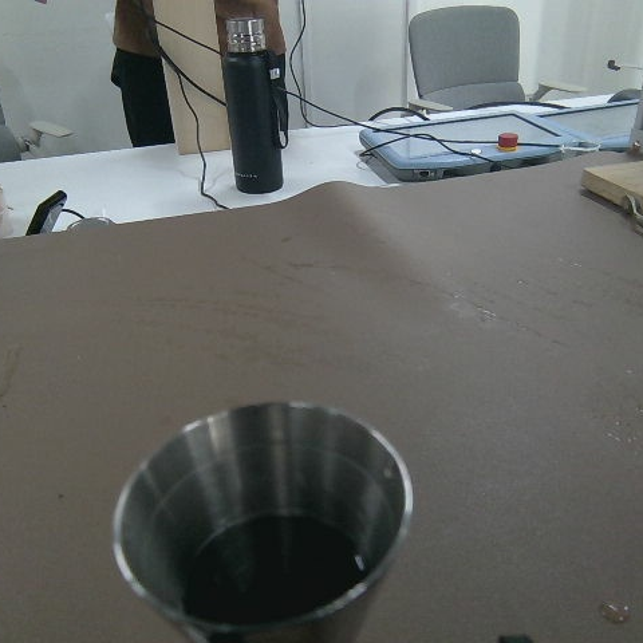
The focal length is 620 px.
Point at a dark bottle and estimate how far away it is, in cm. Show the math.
Pixel: (248, 63)
Edges: (226, 107), (276, 104)
Span in pixels = √((276 - 226)² + (107 - 104)²) = 50 px
True span ≈ 6.8 cm
Distance = focal length · true span / span in pixels = 620 · 6.8 / 50 = 84.3 cm
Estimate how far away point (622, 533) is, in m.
0.232
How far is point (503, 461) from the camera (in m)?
0.267
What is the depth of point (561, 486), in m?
0.253
